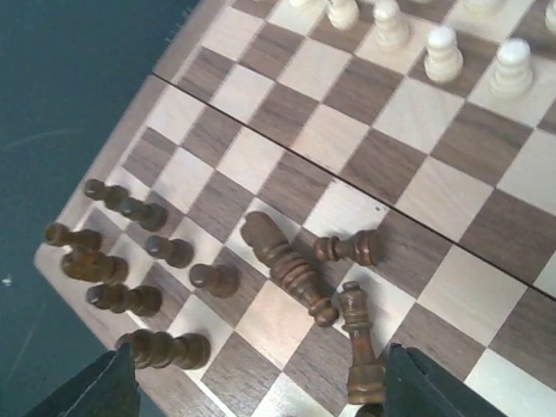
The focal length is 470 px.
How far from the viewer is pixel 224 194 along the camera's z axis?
247mm

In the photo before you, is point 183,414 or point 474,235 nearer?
point 474,235

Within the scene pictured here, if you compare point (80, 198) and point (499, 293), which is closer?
point (499, 293)

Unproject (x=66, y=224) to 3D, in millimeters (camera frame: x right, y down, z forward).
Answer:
(-133, 10, 286)

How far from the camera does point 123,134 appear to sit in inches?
11.32

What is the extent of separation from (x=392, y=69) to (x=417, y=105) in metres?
0.024

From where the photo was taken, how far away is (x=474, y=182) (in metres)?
0.202

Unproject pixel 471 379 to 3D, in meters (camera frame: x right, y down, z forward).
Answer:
(0.074, 0.065, 0.182)

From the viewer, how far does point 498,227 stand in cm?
19.3

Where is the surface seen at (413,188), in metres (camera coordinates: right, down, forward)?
(0.059, -0.009, 0.210)

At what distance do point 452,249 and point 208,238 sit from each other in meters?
0.117

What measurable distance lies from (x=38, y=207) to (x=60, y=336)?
0.100 metres

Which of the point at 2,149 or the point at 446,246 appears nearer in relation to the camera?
the point at 446,246

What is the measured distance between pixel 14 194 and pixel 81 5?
0.168 meters

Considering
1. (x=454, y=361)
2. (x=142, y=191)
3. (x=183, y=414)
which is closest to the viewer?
(x=454, y=361)

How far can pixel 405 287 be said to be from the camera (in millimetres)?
200

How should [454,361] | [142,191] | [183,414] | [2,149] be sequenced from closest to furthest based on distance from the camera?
[454,361] < [183,414] < [142,191] < [2,149]

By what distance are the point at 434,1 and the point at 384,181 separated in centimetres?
9.4

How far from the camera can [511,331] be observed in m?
0.181

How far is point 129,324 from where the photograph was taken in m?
0.248

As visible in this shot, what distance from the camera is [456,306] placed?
190mm

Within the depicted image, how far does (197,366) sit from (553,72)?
0.204 m

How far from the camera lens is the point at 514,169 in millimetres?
197
